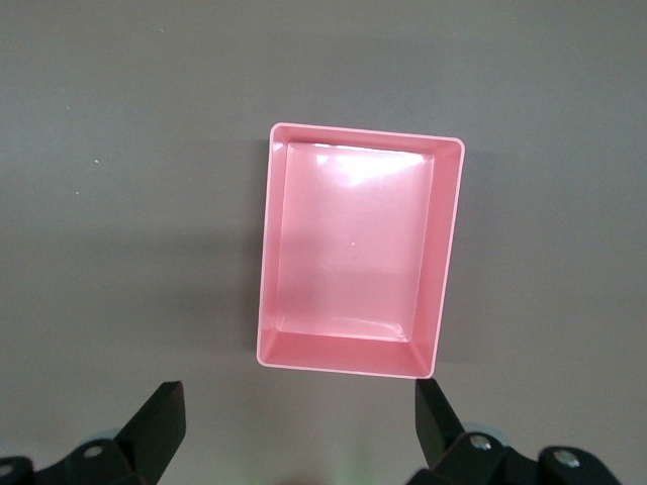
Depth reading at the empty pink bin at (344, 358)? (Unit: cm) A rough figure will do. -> 56
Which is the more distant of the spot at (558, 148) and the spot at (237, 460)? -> spot at (237, 460)
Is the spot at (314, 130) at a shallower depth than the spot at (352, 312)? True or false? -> True.
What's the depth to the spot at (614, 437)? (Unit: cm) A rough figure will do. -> 65
